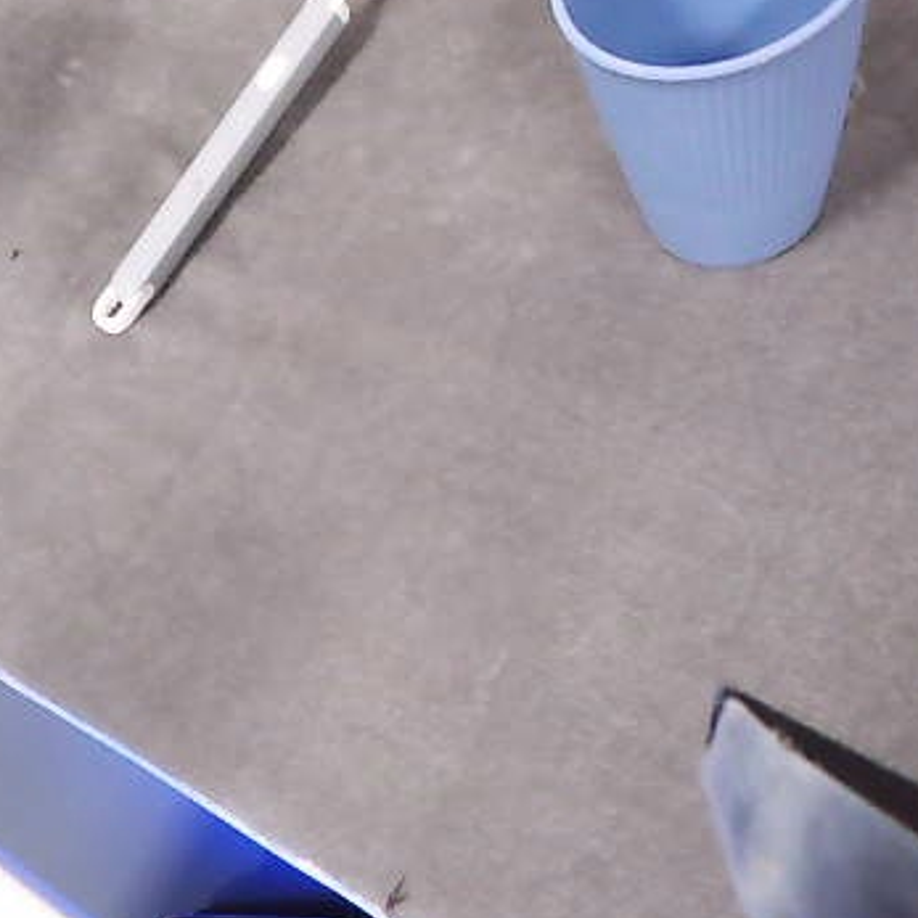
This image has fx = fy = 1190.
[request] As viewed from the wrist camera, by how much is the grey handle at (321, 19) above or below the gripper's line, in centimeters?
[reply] Up by 7.3 cm.
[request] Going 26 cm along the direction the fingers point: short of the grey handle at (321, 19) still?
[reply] Yes.
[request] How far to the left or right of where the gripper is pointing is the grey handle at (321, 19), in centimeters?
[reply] Right by 1.0 cm.
